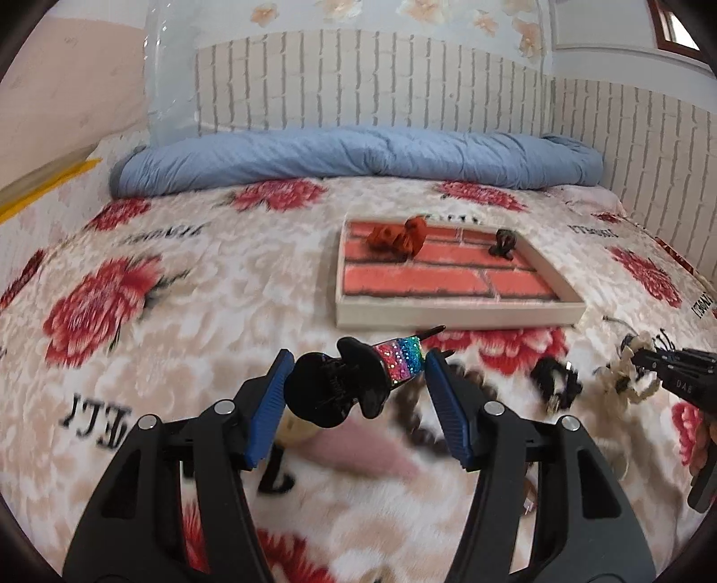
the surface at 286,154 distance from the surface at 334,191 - 228 mm
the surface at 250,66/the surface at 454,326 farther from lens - the surface at 250,66
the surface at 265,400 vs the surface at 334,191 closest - the surface at 265,400
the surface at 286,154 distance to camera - 750 mm
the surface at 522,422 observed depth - 61 mm
